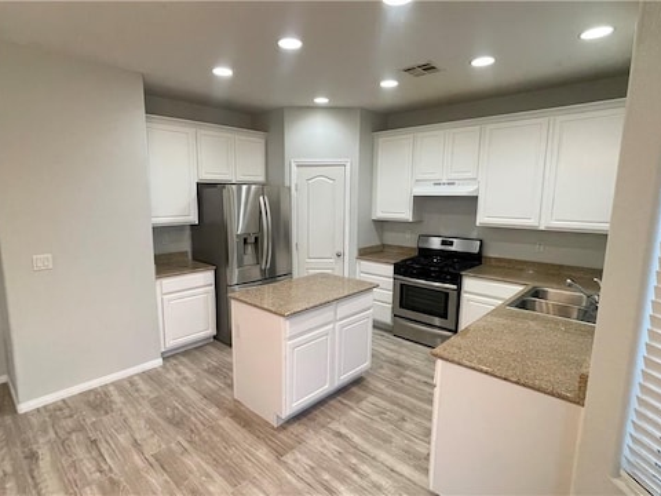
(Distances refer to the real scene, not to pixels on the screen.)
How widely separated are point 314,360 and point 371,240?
8.08 ft

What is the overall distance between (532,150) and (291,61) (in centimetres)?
242

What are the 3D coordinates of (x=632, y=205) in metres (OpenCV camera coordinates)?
(0.89, -0.13, 1.10)

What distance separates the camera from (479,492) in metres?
1.77

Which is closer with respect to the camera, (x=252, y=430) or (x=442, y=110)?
(x=252, y=430)

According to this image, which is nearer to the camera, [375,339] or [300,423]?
[300,423]

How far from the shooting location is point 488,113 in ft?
13.2

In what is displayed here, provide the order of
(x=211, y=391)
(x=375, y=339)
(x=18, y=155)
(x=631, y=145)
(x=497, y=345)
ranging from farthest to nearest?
(x=375, y=339), (x=211, y=391), (x=18, y=155), (x=497, y=345), (x=631, y=145)

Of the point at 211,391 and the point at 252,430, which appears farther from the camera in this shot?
the point at 211,391

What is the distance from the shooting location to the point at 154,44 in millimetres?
2449

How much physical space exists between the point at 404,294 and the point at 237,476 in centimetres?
259

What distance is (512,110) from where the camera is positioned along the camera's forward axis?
12.7 feet

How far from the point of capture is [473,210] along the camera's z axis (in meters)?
4.23

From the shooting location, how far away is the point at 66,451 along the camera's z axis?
2278 mm

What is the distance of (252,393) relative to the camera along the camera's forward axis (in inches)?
107

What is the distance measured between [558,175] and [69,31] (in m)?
4.02

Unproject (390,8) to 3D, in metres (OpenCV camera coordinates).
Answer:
(0.33, -1.33, 2.01)

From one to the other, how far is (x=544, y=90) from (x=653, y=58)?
3.04m

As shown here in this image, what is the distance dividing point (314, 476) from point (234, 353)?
1.07 m

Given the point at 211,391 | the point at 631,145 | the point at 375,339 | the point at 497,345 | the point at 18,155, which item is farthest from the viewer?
the point at 375,339

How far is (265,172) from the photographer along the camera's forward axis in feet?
15.0

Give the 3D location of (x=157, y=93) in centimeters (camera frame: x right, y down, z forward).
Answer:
(-180, -161, 366)

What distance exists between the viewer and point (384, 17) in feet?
6.89
